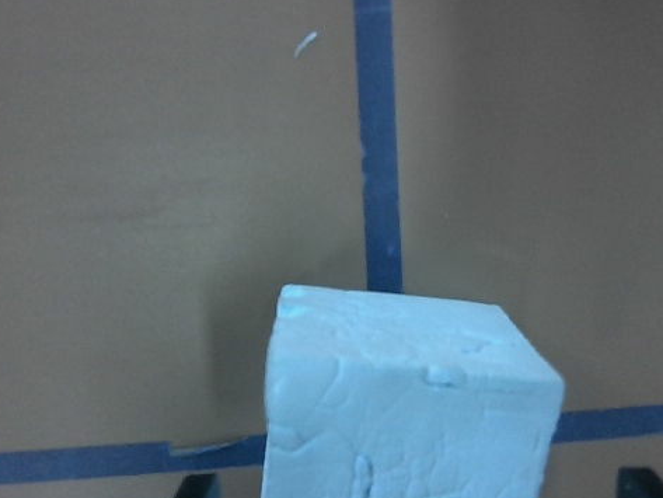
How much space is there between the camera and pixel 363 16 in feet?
0.553

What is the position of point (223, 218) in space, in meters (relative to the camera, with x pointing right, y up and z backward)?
(-0.029, 0.008, -0.178)

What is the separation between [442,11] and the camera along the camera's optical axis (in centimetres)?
16.8

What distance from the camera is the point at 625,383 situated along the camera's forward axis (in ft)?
0.615

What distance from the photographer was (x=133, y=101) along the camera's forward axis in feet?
0.566

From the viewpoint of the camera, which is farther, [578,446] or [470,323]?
[578,446]

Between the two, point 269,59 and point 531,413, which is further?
point 269,59

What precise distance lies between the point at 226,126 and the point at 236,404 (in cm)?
7.8

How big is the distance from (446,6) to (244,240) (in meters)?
0.082

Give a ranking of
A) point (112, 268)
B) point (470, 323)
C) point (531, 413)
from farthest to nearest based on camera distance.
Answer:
point (112, 268) > point (470, 323) > point (531, 413)

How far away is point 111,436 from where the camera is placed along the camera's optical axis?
19.0 centimetres

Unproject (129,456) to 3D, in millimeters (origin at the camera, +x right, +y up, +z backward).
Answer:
(-58, -60, -191)

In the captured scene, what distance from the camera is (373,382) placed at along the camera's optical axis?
0.126 m

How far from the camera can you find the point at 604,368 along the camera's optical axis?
0.612ft

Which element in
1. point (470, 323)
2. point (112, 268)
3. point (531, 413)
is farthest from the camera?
point (112, 268)

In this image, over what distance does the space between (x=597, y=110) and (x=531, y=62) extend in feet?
0.074

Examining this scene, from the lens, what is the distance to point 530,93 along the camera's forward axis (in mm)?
172

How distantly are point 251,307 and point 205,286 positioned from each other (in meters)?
0.014

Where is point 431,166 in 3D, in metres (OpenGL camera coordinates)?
(0.027, 0.022, -0.176)

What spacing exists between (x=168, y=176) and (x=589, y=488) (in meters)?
0.154

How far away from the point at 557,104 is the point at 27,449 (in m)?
0.178

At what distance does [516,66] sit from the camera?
17.1 cm

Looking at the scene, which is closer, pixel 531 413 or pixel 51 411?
pixel 531 413
